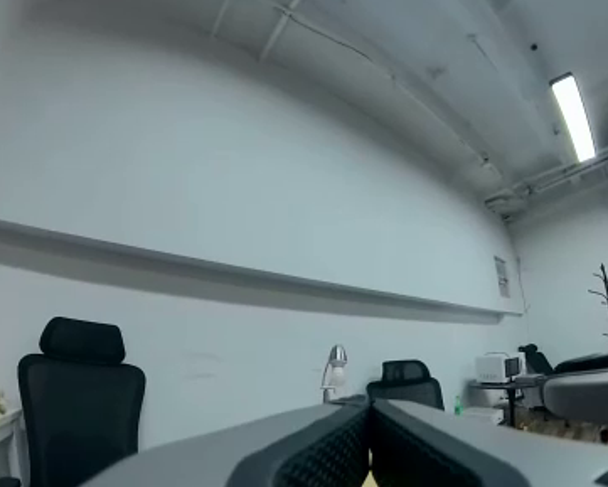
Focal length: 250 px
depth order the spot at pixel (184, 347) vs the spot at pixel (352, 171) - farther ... The spot at pixel (352, 171)
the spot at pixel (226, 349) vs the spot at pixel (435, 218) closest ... The spot at pixel (226, 349)
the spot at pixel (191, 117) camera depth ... 1.4 m
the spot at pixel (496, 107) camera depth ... 1.9 m
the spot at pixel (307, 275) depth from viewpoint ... 1.3 m
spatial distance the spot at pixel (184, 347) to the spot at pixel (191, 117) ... 1.2 m
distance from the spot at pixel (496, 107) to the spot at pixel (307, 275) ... 2.5 m
